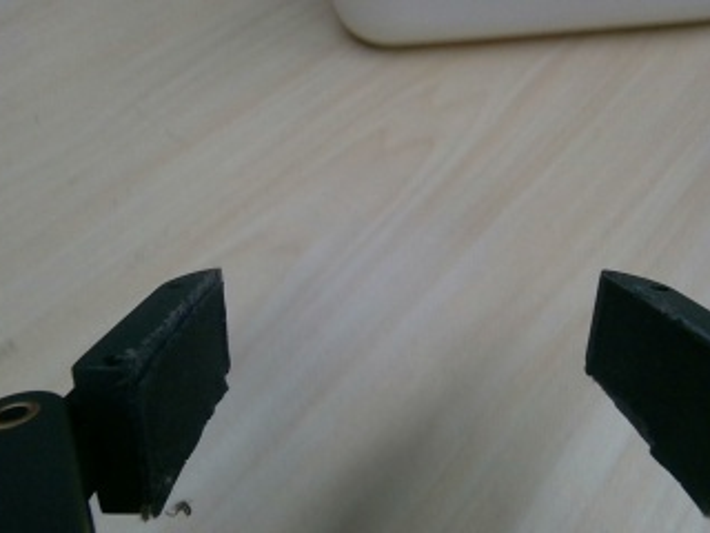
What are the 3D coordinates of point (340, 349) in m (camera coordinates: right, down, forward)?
(-0.005, 0.031, 0.179)

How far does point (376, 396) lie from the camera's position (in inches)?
6.69

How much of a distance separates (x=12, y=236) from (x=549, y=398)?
9.15 inches

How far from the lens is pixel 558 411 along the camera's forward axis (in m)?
0.163

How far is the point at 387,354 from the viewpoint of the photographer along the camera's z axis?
0.581 feet

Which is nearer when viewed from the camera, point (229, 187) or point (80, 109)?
point (229, 187)

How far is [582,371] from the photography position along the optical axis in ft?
0.554

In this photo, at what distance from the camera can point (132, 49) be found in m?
0.275

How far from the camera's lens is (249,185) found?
221 mm

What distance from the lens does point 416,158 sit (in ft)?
0.728

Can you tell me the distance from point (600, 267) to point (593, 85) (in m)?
0.107

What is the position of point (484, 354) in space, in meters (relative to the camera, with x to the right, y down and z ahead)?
(0.047, 0.032, 0.175)

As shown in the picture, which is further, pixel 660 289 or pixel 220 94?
pixel 220 94

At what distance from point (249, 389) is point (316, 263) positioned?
56 millimetres

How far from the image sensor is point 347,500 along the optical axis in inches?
6.07

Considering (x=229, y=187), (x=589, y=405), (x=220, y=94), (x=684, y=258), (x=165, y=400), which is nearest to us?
(x=165, y=400)

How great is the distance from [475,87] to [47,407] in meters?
0.233
